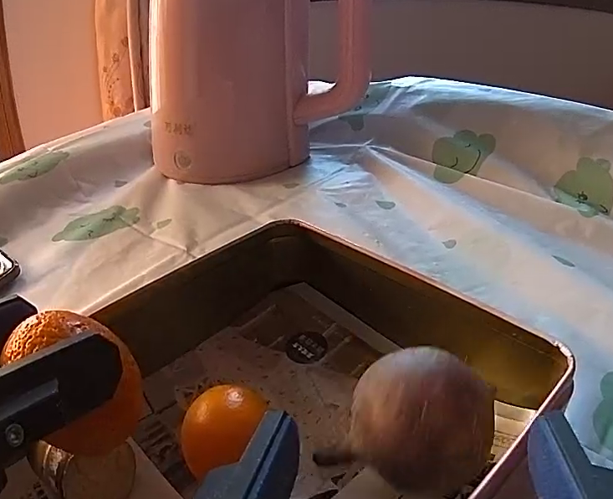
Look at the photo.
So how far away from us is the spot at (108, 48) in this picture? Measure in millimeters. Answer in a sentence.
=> The distance between the camera and the spot at (108, 48) comes out to 890 millimetres.
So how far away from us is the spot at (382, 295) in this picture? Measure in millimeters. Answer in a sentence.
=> The distance between the camera and the spot at (382, 295) comes out to 214 millimetres.
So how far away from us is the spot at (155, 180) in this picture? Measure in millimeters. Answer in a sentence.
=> The distance between the camera and the spot at (155, 180) comes out to 414 millimetres.
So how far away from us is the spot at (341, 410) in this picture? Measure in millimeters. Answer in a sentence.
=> The distance between the camera and the spot at (341, 410) comes out to 195 millimetres.
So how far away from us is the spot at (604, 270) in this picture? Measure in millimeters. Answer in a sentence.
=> The distance between the camera and the spot at (604, 270) comes out to 259 millimetres.
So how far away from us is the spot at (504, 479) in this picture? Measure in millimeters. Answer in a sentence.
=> The distance between the camera and the spot at (504, 479) comes out to 119 millimetres.
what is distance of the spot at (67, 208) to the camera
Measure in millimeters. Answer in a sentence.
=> The camera is separated from the spot at (67, 208) by 385 millimetres.
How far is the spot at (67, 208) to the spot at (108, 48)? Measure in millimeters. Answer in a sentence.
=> The 3D distance between the spot at (67, 208) and the spot at (108, 48) comes to 646 millimetres.
